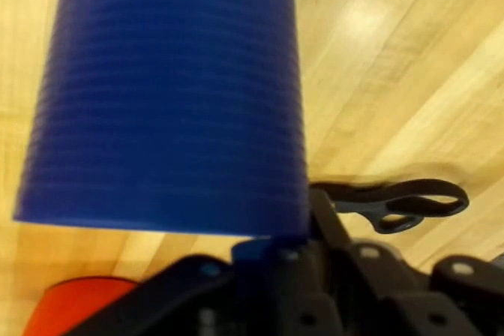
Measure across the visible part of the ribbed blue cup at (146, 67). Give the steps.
Real size ≈ 6.5 cm
Edges: (46, 67), (298, 67)
Size in pixels = 298 − 46 = 252 px
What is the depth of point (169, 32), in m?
0.126
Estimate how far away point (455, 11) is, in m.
0.259
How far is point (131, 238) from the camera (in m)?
0.411
